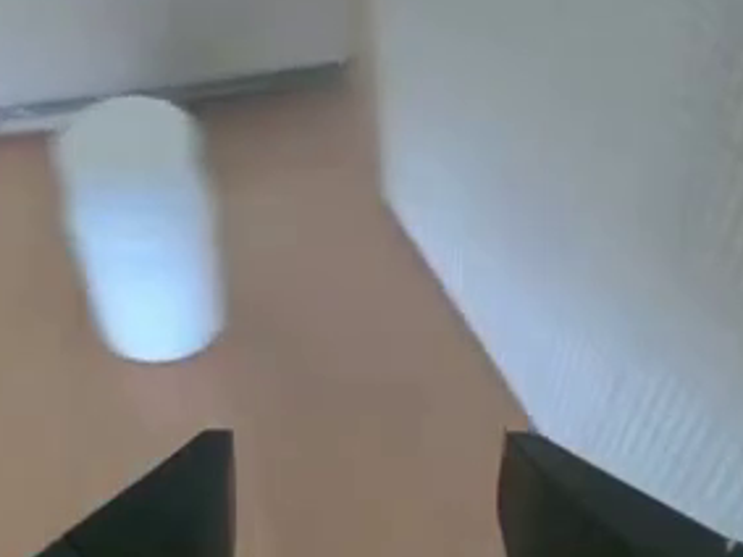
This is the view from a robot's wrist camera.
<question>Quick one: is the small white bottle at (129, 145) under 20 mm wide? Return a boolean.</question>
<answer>false</answer>
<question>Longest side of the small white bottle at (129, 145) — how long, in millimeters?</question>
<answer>approximately 76 mm</answer>
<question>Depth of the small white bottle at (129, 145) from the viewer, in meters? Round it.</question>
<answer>approximately 0.21 m</answer>
